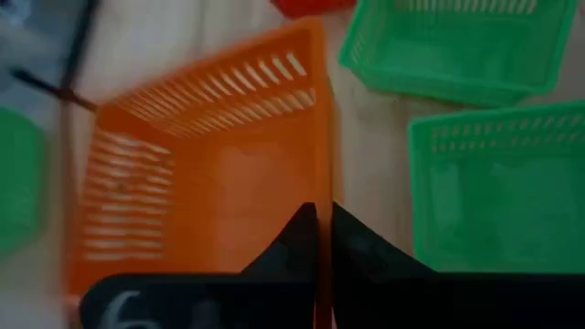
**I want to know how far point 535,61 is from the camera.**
I'd say 24.4 centimetres.

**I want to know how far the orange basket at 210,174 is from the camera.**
I'd say 18.6 centimetres.

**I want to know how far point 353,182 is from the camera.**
I'd say 28.0 centimetres.

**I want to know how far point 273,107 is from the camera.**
I'd say 16.6 centimetres.

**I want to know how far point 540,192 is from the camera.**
I'd say 22.5 centimetres.

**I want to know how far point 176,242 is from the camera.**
I'd say 18.4 centimetres.

